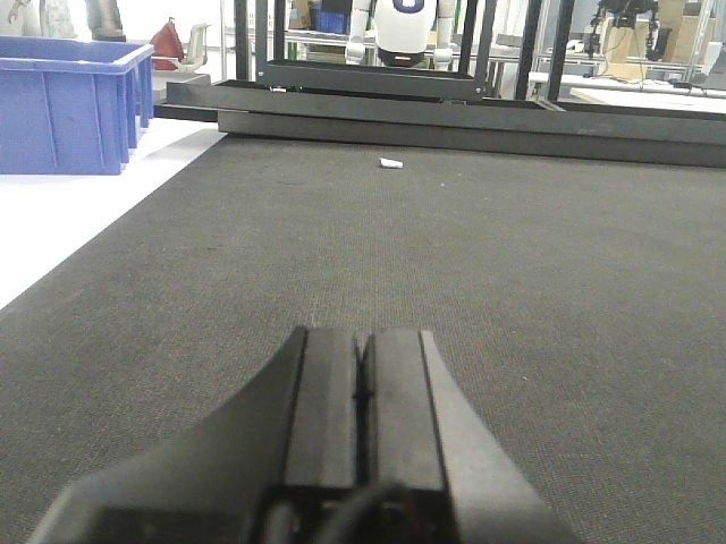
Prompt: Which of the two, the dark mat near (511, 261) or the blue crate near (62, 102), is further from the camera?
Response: The blue crate lies farther out.

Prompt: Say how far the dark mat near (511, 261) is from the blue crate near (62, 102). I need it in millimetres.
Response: Estimated: 674mm.

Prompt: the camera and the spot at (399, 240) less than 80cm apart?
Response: Yep.

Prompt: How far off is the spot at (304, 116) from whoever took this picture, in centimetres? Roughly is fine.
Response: 98cm, roughly.

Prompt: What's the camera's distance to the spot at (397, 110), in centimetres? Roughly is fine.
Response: I'd say 97cm.

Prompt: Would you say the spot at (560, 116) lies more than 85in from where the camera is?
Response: Nope.

